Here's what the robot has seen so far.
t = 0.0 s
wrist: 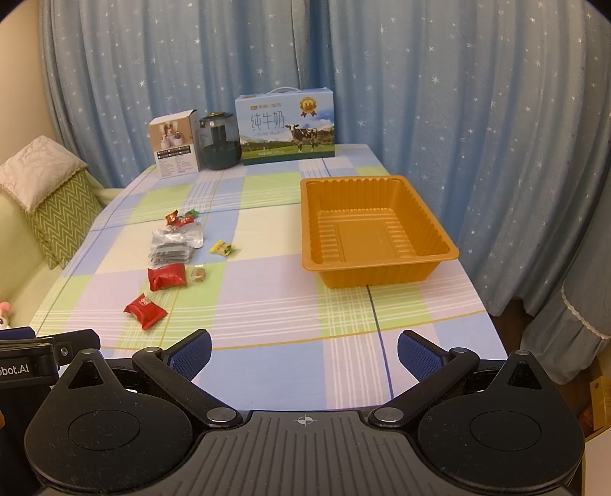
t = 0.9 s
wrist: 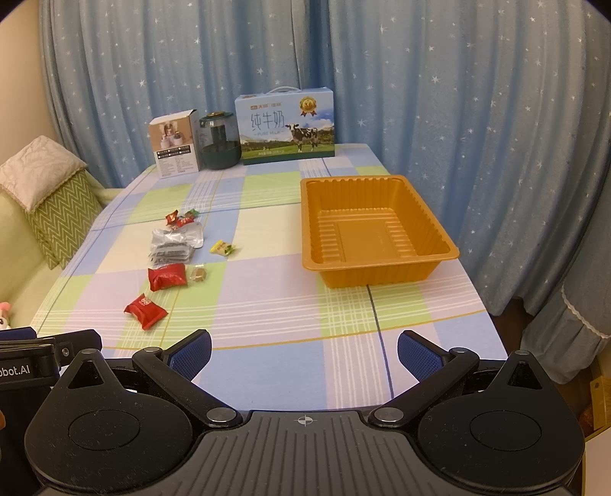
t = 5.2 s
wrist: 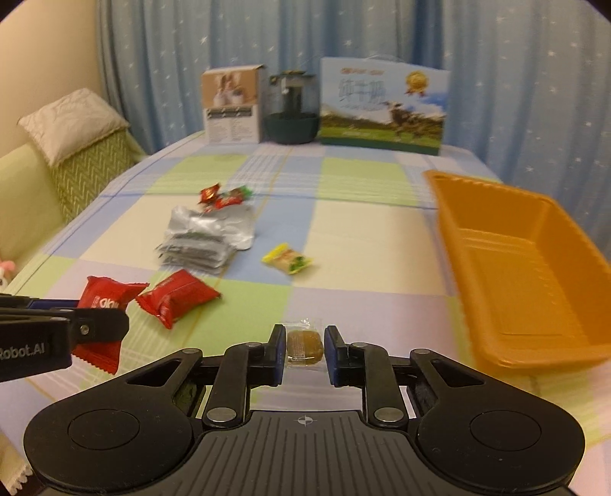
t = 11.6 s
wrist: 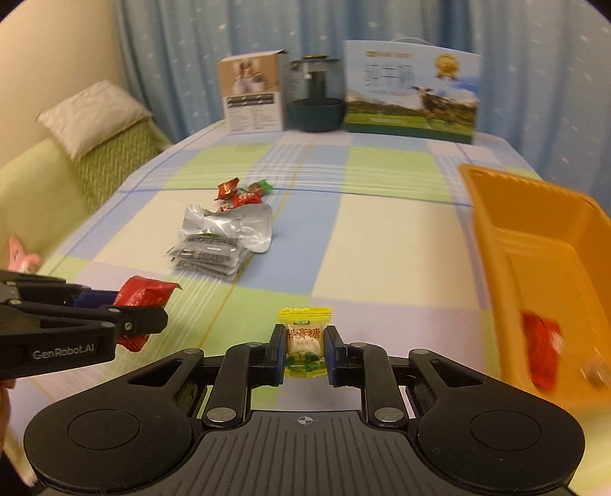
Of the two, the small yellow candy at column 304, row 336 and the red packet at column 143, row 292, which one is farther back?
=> The red packet.
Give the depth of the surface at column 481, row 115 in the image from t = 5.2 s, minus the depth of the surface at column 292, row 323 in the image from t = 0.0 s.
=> 9.5 in.
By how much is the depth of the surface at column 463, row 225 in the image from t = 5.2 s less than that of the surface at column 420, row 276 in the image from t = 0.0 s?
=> 2.6 in.
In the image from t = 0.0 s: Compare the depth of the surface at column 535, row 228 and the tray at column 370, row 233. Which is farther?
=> The surface at column 535, row 228.
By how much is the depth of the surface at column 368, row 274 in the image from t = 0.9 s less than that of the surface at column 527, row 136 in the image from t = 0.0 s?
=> 13.8 in.
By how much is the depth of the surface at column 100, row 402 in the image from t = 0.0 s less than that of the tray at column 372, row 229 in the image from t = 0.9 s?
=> 18.4 in.
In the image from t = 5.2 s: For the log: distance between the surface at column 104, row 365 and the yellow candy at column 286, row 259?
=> 7.3 in.
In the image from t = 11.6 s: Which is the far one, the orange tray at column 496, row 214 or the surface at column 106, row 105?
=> The surface at column 106, row 105.
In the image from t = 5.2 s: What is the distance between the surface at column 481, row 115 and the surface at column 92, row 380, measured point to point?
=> 37.3 in.
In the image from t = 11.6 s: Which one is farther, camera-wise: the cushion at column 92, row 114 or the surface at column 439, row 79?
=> The cushion at column 92, row 114.
